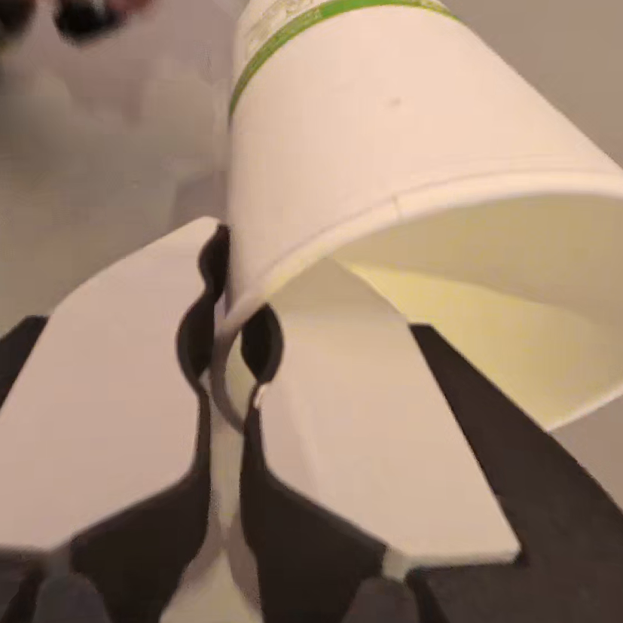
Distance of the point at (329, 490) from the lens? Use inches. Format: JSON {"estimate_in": 2.8}
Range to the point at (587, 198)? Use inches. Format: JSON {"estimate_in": 5.0}
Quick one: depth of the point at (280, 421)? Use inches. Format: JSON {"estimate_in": 3.1}
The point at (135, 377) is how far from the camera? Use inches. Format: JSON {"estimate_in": 3.2}
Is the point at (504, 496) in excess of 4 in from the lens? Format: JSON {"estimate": false}
